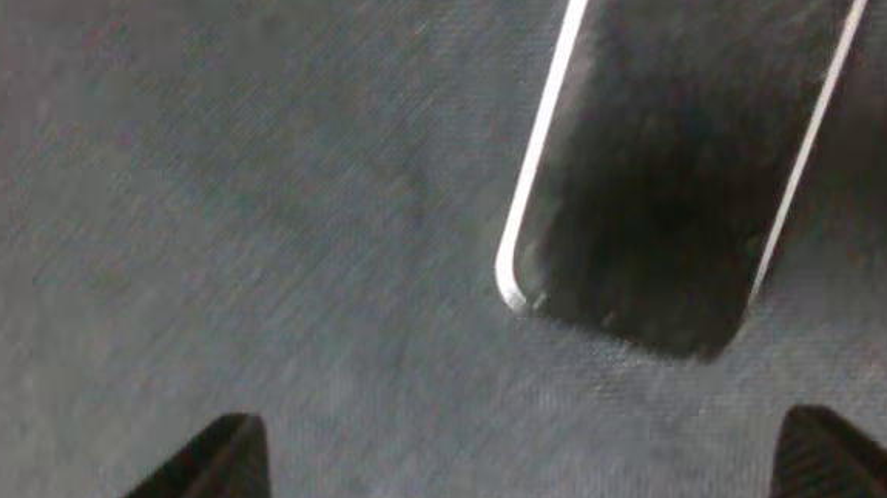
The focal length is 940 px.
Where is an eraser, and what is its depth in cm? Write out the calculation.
Position in the image: (708, 90)
Edges: (557, 42), (820, 126)
Apparent size = sqrt((820 - 557)^2 + (126 - 42)^2) = 276 px
Real size: about 6.1 cm
Depth = focal length * real size / apparent size = 940 * 6.1 / 276 = 20.8 cm
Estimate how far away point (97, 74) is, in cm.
24.9
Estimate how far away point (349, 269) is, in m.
0.248
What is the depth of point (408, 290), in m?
0.246
